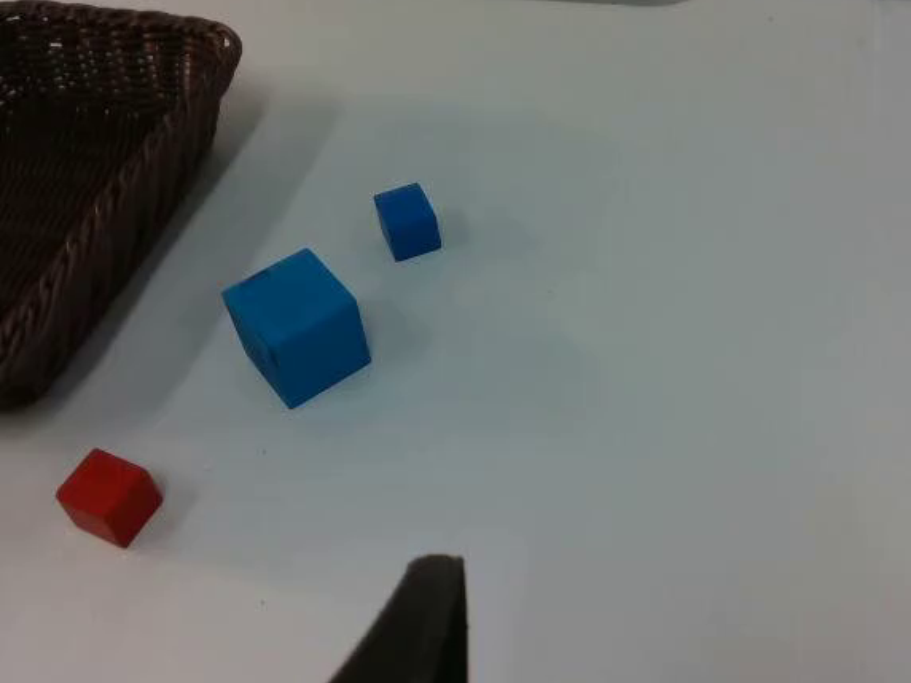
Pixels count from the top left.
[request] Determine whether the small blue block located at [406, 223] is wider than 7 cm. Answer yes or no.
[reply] no
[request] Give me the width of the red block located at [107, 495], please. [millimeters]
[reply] Something like 40 mm.
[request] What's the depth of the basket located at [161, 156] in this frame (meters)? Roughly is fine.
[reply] It's about 0.53 m away.
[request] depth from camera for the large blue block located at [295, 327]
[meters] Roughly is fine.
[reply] It's about 0.46 m away.
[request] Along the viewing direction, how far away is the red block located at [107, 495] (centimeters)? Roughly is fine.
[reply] 43 cm from the camera.
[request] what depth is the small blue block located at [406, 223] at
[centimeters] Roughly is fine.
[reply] I'd estimate 54 cm.
